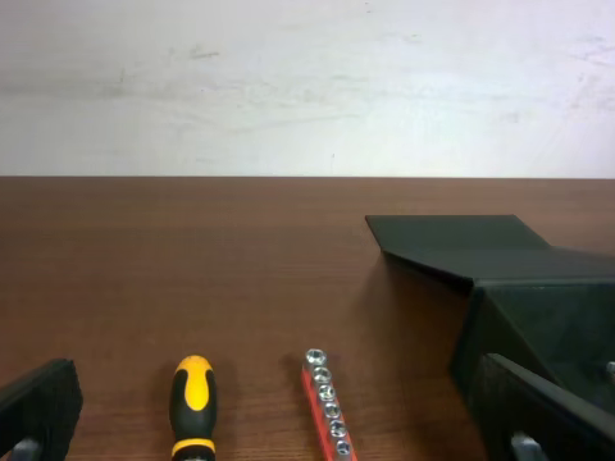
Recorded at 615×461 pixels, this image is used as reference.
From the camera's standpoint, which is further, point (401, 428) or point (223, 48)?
point (223, 48)

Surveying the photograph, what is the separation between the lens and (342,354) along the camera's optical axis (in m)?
0.33

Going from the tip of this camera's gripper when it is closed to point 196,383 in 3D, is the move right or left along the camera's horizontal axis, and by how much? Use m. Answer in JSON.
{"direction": "left", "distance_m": 0.062}

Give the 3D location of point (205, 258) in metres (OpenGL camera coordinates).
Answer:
(-0.107, -0.029, -0.428)

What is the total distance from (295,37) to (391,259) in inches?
12.05

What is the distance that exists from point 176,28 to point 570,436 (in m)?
0.56

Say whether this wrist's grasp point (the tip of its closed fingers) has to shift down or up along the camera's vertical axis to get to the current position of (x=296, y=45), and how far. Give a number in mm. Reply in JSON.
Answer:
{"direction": "up", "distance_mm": 273}

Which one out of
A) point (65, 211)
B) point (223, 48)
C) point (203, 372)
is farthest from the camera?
point (223, 48)

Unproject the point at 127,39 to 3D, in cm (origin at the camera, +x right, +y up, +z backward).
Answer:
(-22.3, 23.7, -49.8)

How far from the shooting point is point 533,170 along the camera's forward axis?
688 millimetres

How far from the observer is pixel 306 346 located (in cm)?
33.4

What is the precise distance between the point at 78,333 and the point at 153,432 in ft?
0.38

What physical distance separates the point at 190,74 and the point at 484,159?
0.46 metres

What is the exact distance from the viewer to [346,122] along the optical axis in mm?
599

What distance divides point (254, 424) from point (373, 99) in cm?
46.2

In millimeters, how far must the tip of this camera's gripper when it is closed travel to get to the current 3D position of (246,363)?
232

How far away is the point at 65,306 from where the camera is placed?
13.64 inches

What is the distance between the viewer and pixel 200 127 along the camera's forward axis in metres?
0.57

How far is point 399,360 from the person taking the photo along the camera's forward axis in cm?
33.1

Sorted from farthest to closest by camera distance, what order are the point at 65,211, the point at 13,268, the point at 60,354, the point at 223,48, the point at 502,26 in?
the point at 502,26 → the point at 223,48 → the point at 65,211 → the point at 13,268 → the point at 60,354

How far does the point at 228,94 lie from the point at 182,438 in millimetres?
442

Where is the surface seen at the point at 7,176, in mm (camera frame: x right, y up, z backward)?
(-424, 77, -555)

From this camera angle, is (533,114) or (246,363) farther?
(533,114)

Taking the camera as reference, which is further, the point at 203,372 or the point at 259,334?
the point at 259,334

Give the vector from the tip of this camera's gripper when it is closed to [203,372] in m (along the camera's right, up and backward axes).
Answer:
(-0.061, -0.058, -0.171)

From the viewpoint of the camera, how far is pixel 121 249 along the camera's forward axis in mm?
428

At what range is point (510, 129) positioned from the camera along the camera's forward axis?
644mm
